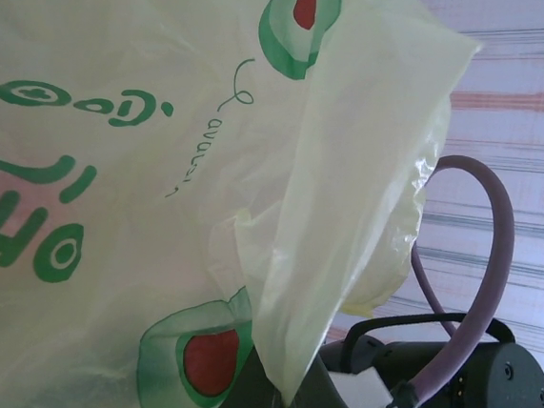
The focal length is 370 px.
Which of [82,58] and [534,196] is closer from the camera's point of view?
[82,58]

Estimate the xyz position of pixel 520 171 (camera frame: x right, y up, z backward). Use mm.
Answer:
(450, 59, -659)

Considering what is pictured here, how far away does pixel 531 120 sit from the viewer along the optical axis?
64.1 centimetres

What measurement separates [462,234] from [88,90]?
0.702 metres

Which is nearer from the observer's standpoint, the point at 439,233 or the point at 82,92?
the point at 82,92

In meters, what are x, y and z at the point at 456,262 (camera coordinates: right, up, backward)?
(0.366, -0.116, -0.725)

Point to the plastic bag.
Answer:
(149, 172)

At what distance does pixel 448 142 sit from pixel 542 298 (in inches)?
13.27

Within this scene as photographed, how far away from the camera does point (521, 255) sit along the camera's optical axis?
2.217ft

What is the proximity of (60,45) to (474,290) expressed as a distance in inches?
30.41

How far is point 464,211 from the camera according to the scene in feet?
2.316

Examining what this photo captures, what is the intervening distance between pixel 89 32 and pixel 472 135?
67.3 cm

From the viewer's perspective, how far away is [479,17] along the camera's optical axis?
2.136 feet

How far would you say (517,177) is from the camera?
2.170 feet

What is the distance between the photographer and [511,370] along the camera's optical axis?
0.480ft

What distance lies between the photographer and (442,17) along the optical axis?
675mm

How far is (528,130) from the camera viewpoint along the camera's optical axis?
64.5cm
